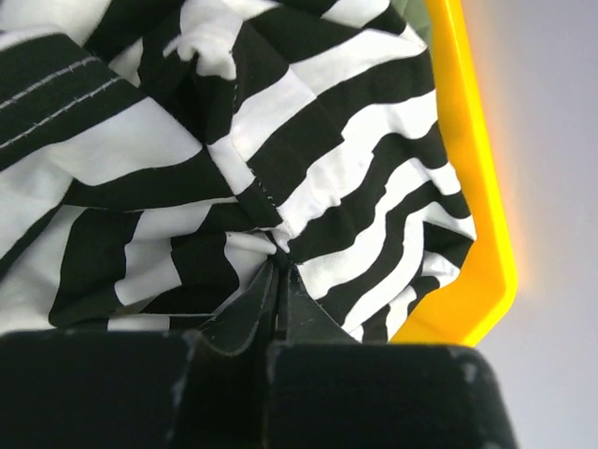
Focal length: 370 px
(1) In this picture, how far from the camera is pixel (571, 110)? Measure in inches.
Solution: ~6.6 inches.
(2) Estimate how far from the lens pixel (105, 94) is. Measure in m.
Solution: ~0.098 meters.
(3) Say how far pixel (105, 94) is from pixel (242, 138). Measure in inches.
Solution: ~1.6 inches.
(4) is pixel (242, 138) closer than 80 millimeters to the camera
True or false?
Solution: False.
